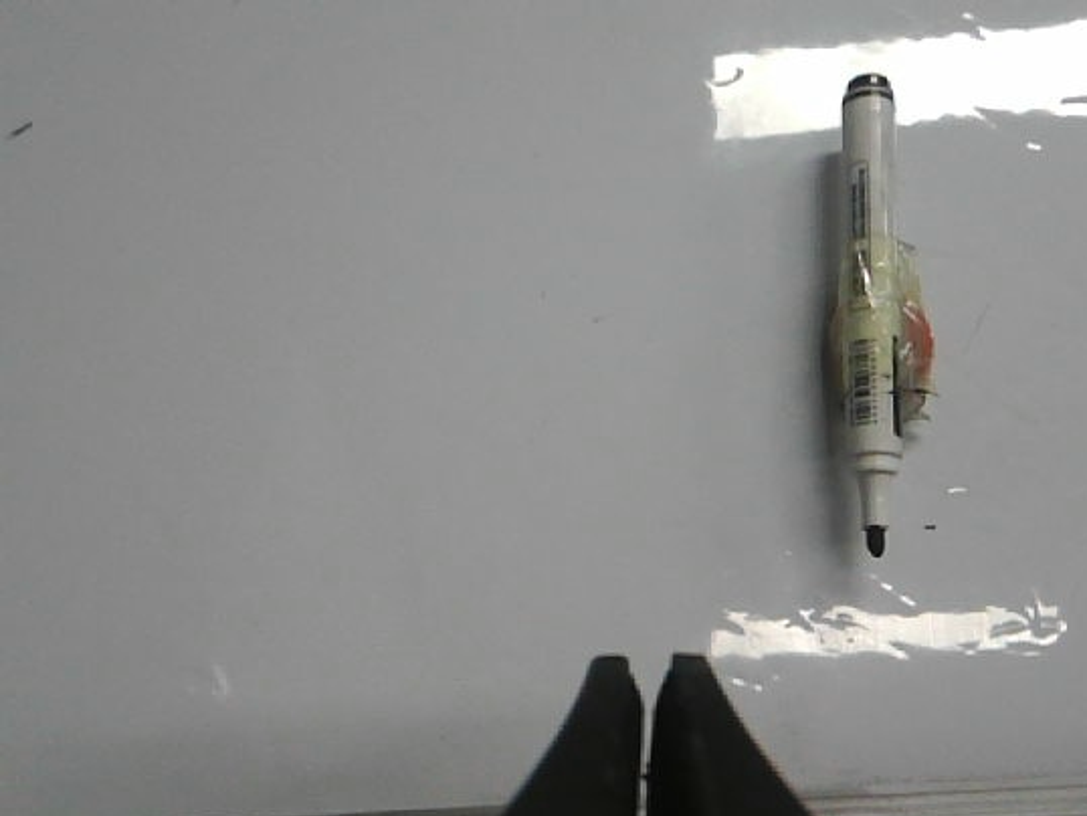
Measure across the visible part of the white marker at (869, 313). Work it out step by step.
True size ≈ 13.4 cm
Opposite edges: (869, 75), (869, 550)
Size in pixels = 550 - 75 = 475 px
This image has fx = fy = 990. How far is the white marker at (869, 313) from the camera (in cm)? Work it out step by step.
Distance from the camera = focal length × true size / size in pixels = 990 × 13.4 / 475 = 27.9 cm
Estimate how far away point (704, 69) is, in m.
0.312
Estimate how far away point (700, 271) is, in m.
0.298
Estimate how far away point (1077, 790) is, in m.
0.268
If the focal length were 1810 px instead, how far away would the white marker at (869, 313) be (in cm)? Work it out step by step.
Distance from the camera = focal length × true size / size in pixels = 1810 × 13.4 / 475 = 51.1 cm
